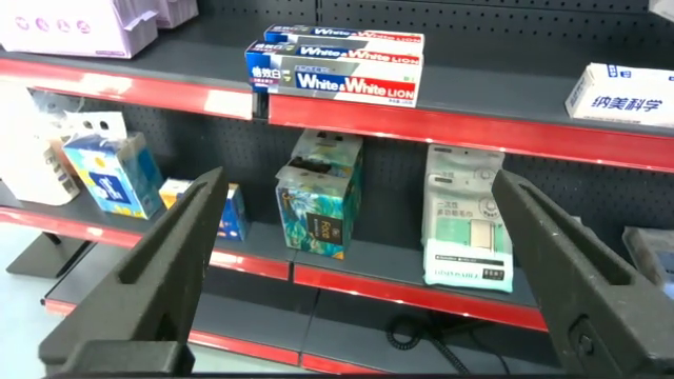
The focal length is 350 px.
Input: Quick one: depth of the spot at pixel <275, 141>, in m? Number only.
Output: 0.882
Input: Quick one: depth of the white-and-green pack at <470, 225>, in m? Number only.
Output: 0.707
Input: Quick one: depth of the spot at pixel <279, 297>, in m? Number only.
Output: 1.046
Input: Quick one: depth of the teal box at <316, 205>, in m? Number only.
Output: 0.641
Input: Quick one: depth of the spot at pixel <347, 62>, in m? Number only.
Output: 0.422
